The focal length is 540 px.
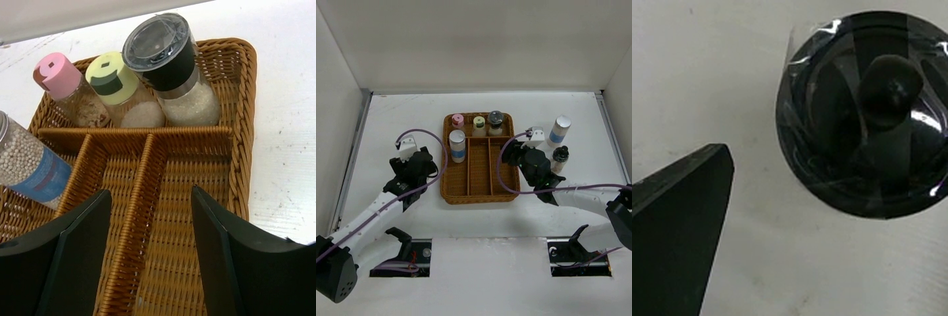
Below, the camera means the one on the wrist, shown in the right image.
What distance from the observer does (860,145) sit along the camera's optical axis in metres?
0.147

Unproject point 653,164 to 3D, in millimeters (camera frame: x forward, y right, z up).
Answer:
(272, -65, -2)

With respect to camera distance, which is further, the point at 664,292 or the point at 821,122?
the point at 821,122

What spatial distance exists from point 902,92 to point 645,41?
0.635ft

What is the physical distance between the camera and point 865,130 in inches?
5.71

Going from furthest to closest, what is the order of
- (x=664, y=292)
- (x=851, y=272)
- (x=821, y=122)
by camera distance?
(x=851, y=272) → (x=821, y=122) → (x=664, y=292)

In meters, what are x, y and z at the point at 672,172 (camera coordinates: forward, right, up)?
(0.125, -0.026, -0.003)

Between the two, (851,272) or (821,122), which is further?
(851,272)

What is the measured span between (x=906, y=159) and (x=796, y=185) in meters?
0.122

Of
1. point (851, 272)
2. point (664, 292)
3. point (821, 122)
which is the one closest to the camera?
point (664, 292)

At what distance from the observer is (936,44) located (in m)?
0.150

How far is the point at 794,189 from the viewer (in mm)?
264

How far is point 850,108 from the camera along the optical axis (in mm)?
148

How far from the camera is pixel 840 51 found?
0.152 m

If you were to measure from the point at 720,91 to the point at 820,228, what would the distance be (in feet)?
0.274

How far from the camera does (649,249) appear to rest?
10.5 cm

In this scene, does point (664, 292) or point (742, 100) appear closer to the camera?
point (664, 292)

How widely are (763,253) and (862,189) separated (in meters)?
0.124

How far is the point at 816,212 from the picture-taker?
262 millimetres

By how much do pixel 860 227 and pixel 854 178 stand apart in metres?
0.114

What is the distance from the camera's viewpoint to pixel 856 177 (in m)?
0.149

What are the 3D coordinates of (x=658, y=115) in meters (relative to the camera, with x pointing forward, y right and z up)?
(0.273, -0.063, 0.021)

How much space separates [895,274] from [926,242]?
0.83 inches
